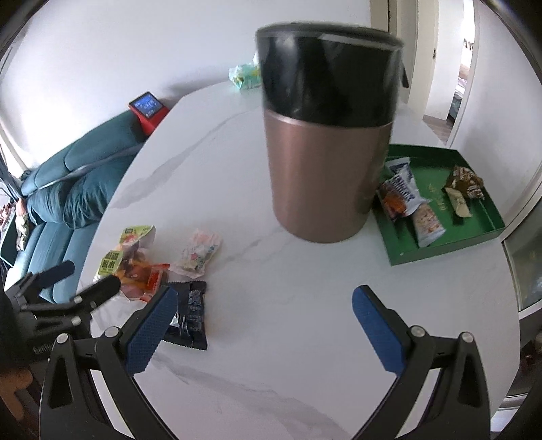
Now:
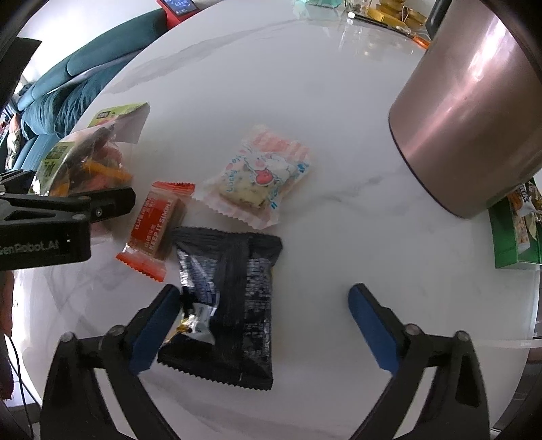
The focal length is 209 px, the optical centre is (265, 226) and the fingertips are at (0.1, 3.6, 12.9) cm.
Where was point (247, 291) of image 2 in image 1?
[189, 303]
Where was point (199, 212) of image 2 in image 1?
[172, 275]
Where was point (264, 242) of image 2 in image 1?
[197, 284]
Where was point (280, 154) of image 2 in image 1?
[204, 243]
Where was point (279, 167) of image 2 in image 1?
[200, 250]
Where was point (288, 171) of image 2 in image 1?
[205, 251]
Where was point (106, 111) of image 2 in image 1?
[130, 228]
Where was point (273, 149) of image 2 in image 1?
[201, 241]
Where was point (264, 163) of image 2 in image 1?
[194, 250]
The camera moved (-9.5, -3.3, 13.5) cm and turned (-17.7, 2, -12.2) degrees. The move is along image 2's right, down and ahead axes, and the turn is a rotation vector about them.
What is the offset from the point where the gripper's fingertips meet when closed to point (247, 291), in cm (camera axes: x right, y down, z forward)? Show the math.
In image 1: (189, 303)
Lens distortion: too large to triangulate
Estimated depth: about 9.3 cm
Right of the camera = (x - centre x) * depth / focal length = (247 - 265) * 9.3 / 209 = -0.8 cm
Down from the camera = (y - centre y) * depth / focal length = (291 - 226) * 9.3 / 209 = 2.9 cm
From the fingertips = (right, down, depth) - fingertips = (-0.8, 2.9, 9.3) - (0.1, 3.6, 12.9) = (-0.9, -0.7, -3.6) cm
Between the fingers? maybe
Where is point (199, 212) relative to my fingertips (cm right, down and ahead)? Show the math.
In image 1: (172, 275)
Lens distortion: too large to triangulate
Estimated depth: about 12.3 cm
Right of the camera = (x - centre x) * depth / focal length = (199 - 265) * 12.3 / 209 = -3.9 cm
Down from the camera = (y - centre y) * depth / focal length = (212 - 226) * 12.3 / 209 = -0.8 cm
From the fingertips = (right, down, depth) - fingertips = (-3.9, -0.8, 12.3) - (0.1, 3.6, 12.9) = (-4.0, -4.4, -0.6) cm
Between the fingers? no
